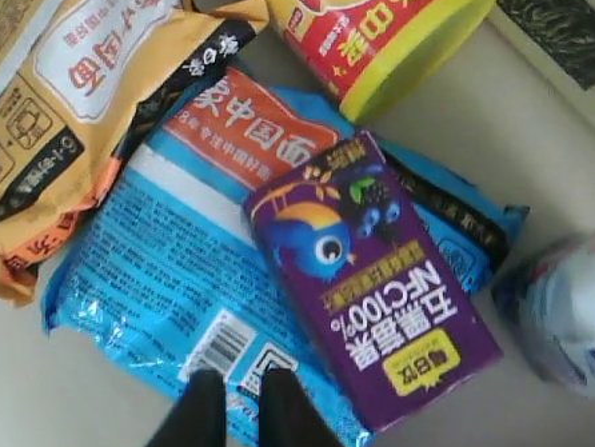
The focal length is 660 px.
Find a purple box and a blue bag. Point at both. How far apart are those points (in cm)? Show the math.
Purple box: pixel (370, 275), depth ≈ 21.4 cm
Blue bag: pixel (167, 294), depth ≈ 24.9 cm
Difference in the image plane ≈ 7.1 cm
Depth difference = 24.9 - 21.4 = 3.5 cm
Straight-line distance = √(difference in the image plane² + depth difference²) = √(7.1² + 3.5²) = 7.9 cm
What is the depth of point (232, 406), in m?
0.245
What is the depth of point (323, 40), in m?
0.237
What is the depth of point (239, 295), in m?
0.246
